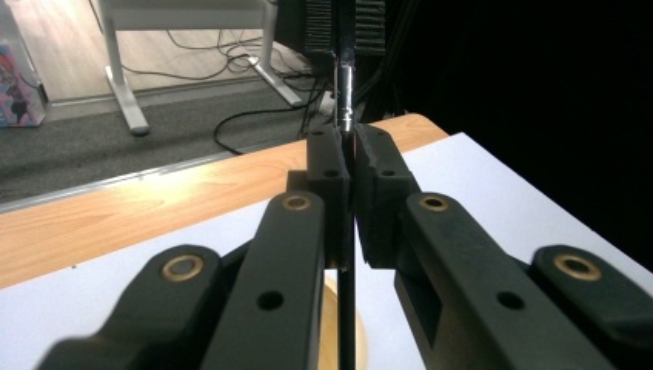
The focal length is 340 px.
Q: What depth would a depth sensor at the camera report for the surface at (62, 196) in cm?
A: 104 cm
Q: distance from camera to the surface at (627, 227) in cm?
A: 96 cm
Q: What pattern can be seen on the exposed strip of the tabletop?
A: A light wood grain
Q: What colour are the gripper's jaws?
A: Black
Q: Looking at this photo, what's the depth of the point @ (347, 85) in cm?
A: 12 cm
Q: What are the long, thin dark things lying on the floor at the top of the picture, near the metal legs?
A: They are cables.
